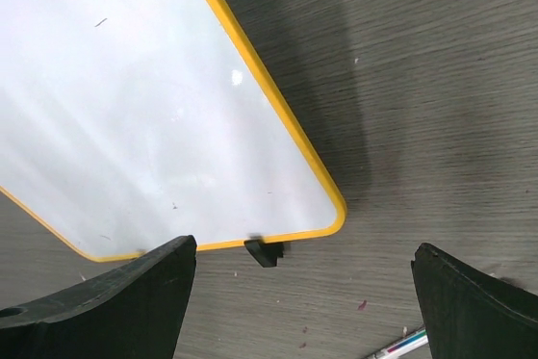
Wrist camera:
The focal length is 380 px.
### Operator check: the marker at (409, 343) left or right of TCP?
right

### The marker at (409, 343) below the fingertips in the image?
yes

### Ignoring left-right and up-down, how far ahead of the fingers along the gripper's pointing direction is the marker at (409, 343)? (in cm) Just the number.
1.1

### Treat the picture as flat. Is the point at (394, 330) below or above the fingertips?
below

